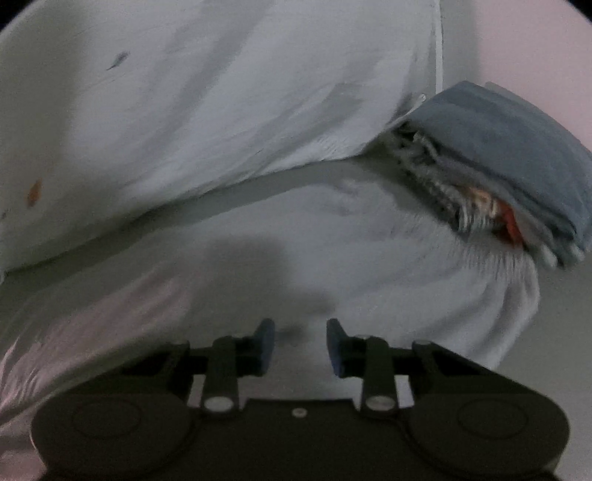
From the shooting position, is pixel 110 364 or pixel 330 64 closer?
pixel 110 364

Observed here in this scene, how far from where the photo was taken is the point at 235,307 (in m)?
0.267

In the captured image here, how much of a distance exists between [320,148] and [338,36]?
218mm

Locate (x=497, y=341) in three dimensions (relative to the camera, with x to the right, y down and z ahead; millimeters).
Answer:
(183, 77, 197)

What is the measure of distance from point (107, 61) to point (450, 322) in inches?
21.00

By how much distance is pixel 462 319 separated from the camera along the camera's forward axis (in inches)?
8.68

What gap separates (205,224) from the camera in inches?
15.17

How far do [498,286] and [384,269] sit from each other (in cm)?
13.4

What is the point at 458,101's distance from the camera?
33.3 cm

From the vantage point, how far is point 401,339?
0.218 m

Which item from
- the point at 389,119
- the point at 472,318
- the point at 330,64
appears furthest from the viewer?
the point at 389,119

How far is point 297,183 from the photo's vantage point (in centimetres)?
45.3

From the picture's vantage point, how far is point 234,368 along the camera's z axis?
7.5 cm

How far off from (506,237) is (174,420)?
40.5 centimetres

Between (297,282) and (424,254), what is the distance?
0.474ft

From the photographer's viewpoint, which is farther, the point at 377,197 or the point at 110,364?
the point at 377,197

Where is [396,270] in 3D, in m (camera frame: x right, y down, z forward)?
(0.102, 0.014, 0.276)

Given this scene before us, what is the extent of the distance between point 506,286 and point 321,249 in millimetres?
220

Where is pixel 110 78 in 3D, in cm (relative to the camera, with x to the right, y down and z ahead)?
(-27.1, -25.7, 26.6)

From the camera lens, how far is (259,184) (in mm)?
467

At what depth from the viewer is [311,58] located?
361mm

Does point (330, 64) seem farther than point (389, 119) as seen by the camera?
No

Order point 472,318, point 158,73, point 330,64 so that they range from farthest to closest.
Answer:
point 330,64 > point 158,73 > point 472,318
